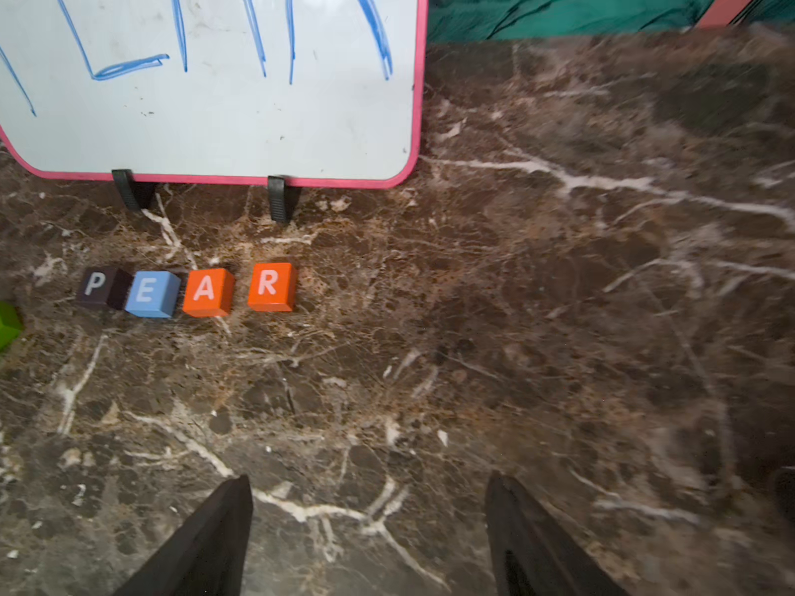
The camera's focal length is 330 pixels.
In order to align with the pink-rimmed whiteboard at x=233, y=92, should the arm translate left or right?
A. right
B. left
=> B. left
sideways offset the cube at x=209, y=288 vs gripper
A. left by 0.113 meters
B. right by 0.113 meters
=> A. left by 0.113 meters
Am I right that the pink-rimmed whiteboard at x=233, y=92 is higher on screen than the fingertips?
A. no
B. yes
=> B. yes
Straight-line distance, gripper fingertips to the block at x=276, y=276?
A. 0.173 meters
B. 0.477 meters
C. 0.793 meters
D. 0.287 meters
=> A. 0.173 meters
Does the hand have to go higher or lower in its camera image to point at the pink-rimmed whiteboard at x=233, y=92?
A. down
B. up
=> B. up
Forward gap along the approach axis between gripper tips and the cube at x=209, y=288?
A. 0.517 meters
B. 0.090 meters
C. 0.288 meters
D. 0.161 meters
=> D. 0.161 meters
